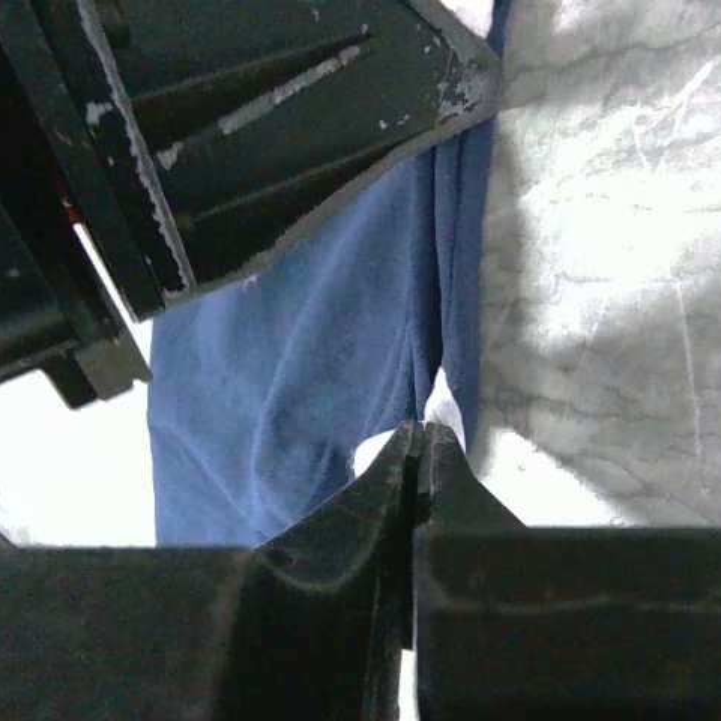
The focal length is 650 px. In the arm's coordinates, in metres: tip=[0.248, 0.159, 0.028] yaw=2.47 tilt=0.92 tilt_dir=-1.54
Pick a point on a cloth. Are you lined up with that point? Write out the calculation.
Cloth: pixel (302, 359)
Going straight down, the gripper lands at: (478, 420)
Error right in the image ≈ -0.053 m
Error up in the image ≈ 0.010 m
Image right, in the arm's axes = (cos(yaw), sin(yaw)) = (cos(2.47), sin(2.47)) = (-0.783, 0.622)
Image up, in the arm's axes = (-sin(yaw), cos(yaw)) = (-0.622, -0.783)
Move = error right × image right + error up × image up = -0.053 × (-0.783, 0.622) + 0.010 × (-0.622, -0.783) = (0.035, -0.041) m
New position = tip + move = (0.248, 0.159) + (0.035, -0.041) = (0.283, 0.118) m
Distance to move = √(0.035² + (-0.041)²) = 0.054 m
Lined up (within 0.02 m)? 0.054 ≥ 0.02, so no
